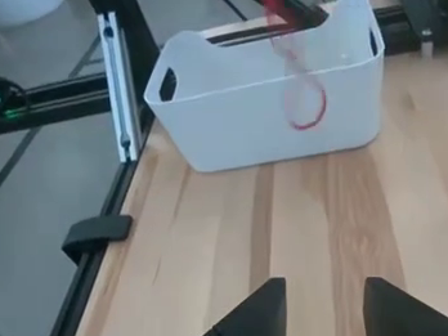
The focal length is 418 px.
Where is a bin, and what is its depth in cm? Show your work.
Location: (246, 103)
Endpoints: (144, 96), (383, 54)
Size in the image = √((383 - 144)² + (96 - 54)²) = 243 px
True size ≈ 19.2 cm
Distance from the camera = focal length × true size / size in the image = 418 × 19.2 / 243 = 33.0 cm
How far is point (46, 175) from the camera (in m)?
1.942
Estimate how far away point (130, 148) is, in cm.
42.7
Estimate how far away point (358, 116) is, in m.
0.335
